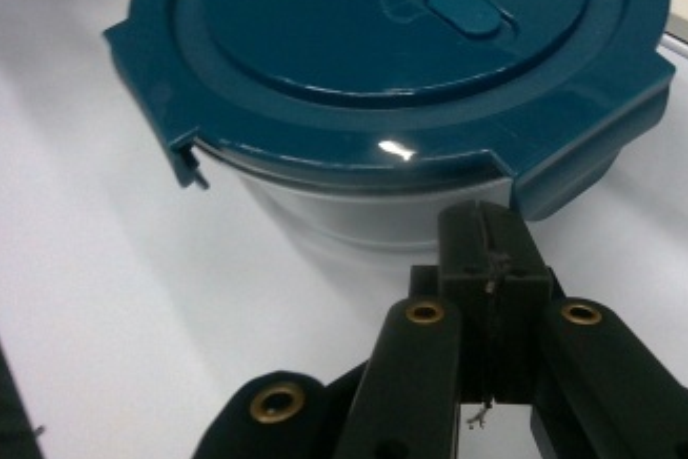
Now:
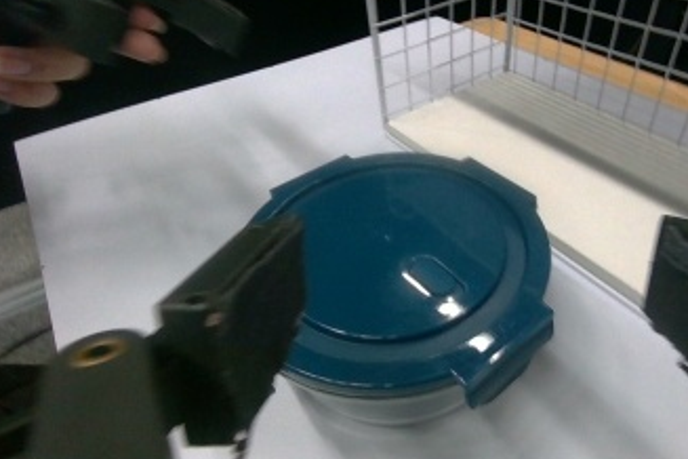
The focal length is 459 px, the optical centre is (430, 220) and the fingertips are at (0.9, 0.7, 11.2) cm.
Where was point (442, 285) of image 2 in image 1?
[480, 21]
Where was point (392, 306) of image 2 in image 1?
[391, 49]
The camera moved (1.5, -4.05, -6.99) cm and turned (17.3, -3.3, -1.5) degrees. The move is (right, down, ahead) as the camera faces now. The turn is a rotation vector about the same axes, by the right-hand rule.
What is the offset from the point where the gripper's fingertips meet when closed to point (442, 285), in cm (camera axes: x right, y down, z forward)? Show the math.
In image 1: (480, 21)
Lens distortion: small
Corrected for the turn = (480, 21) rotated by (-17.3, 3.3, 1.5) degrees = (505, 171)
Parallax in y = 171 - 285 = -114 px
Pixels from centre = 171 - 220 = -49 px
Depth = (focal length * move down - pixels from centre * move ahead) / parallax = (459 * (-4.05) - (-49) * (-6.99)) / (-114) = (-1858.95 - 342.51) / (-114) = -2201.46 / (-114) = 19.3 cm
Right of the camera = (x - centre x) * depth / focal length = (442 - 430) * 19.3 / 459 = 0.5 cm
Down from the camera = (y - centre y) * depth / focal length = (285 - 220) * 19.3 / 459 = 2.7 cm
Offset = (right, down, depth) - fingertips = (0.5, 2.7, 19.3) - (0.9, 0.7, 11.2) = (-0.4, 2.0, 8.1) cm
Would closing now pinch that exact spot? no
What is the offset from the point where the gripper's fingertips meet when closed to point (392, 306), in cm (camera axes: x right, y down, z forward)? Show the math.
In image 1: (391, 49)
Lens distortion: small
Corrected for the turn = (391, 49) rotated by (-17.3, 3.3, 1.5) degrees = (422, 195)
Parallax in y = 195 - 306 = -111 px
Pixels from centre = 195 - 220 = -25 px
Depth = (focal length * move down - pixels from centre * move ahead) / parallax = (459 * (-4.05) - (-25) * (-6.99)) / (-111) = (-1858.95 - 174.75) / (-111) = -2033.7 / (-111) = 18.3 cm
Right of the camera = (x - centre x) * depth / focal length = (392 - 430) * 18.3 / 459 = -1.5 cm
Down from the camera = (y - centre y) * depth / focal length = (306 - 220) * 18.3 / 459 = 3.4 cm
Offset = (right, down, depth) - fingertips = (-1.5, 3.4, 18.3) - (0.9, 0.7, 11.2) = (-2.4, 2.7, 7.1) cm
Would closing now pinch that exact spot? no
